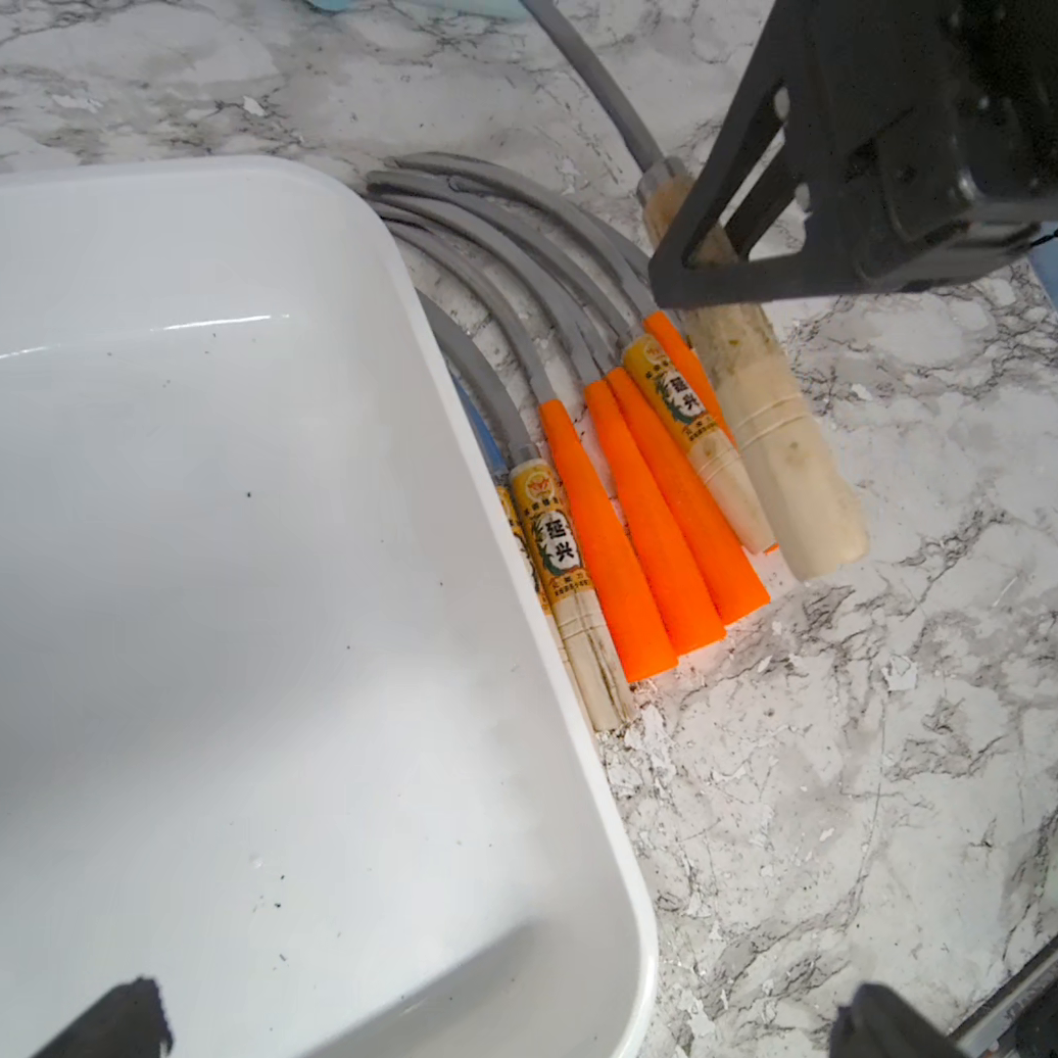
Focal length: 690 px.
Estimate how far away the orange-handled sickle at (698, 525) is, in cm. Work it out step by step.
Physical size ≈ 14.4 cm
Endpoints: (612, 372), (748, 613)
Apparent size = √((748 − 612)² + (613 − 372)²) = 277 px
Depth = focal length × physical size ÷ apparent size = 690 × 14.4 ÷ 277 = 35.9 cm
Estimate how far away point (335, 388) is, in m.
0.338
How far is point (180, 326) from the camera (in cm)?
32.3
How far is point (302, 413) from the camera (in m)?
0.330
